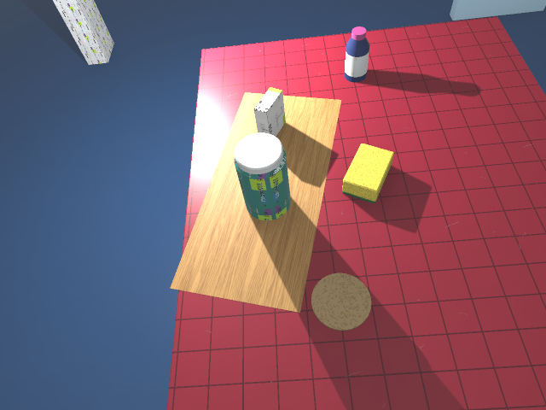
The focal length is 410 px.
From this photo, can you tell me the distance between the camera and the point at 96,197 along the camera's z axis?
1630 millimetres

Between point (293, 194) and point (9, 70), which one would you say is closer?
point (293, 194)

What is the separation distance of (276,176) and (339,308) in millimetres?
233

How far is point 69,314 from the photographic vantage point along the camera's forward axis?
1.360m

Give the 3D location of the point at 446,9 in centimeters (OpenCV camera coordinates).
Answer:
(88.8, -99.7, 209.8)

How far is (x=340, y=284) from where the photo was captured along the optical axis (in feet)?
2.208

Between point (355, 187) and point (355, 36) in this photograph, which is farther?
point (355, 36)

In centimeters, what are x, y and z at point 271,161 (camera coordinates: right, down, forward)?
(-0.2, -6.7, 64.2)

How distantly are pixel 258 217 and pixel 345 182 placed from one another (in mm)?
172

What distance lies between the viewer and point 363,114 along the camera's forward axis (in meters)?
0.890

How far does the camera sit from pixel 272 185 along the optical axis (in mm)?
673

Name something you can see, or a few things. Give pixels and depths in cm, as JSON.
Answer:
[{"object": "bottle", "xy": [357, 55], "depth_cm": 89.1}, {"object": "jar", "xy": [263, 175], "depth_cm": 65.0}, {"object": "coaster", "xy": [341, 301], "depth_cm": 65.7}, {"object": "box", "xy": [270, 112], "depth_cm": 81.3}]

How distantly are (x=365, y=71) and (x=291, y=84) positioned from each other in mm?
172

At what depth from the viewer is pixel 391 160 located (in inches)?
30.09

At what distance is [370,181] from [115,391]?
38.97 inches

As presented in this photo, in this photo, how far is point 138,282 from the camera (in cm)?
140.2

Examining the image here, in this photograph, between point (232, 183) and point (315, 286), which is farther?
point (232, 183)

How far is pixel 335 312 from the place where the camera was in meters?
0.648
